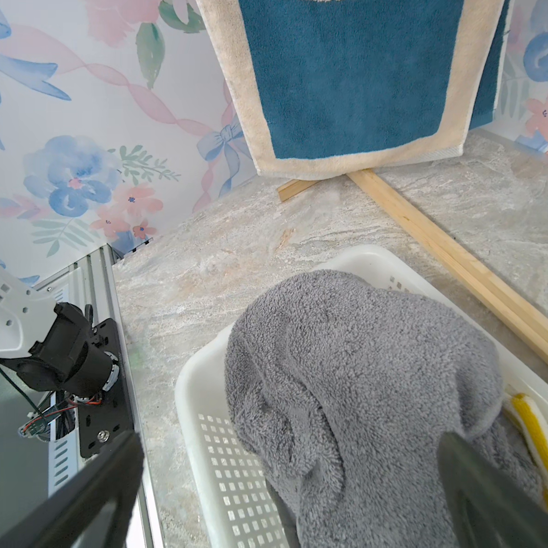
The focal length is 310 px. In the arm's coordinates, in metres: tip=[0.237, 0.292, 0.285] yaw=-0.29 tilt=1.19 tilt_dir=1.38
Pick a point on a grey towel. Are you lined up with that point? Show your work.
Grey towel: pixel (361, 370)
Where the gripper would land, going straight down: (346, 505)
Error right in the picture ≈ 0.020 m
Error up in the picture ≈ 0.062 m
Picture right, in the arm's axes = (cos(yaw), sin(yaw)) = (cos(-0.29), sin(-0.29)) = (0.958, -0.286)
Picture up, in the arm's axes = (-sin(yaw), cos(yaw)) = (0.286, 0.958)
Move = error right * picture right + error up * picture up = 0.020 * (0.958, -0.286) + 0.062 * (0.286, 0.958) = (0.037, 0.054) m
New position = tip + move = (0.237, 0.292) + (0.037, 0.054) = (0.274, 0.346) m
Distance to move = sqrt(0.037^2 + 0.054^2) = 0.065 m
Lined up (within 0.02 m)? 0.065 >= 0.02, so no
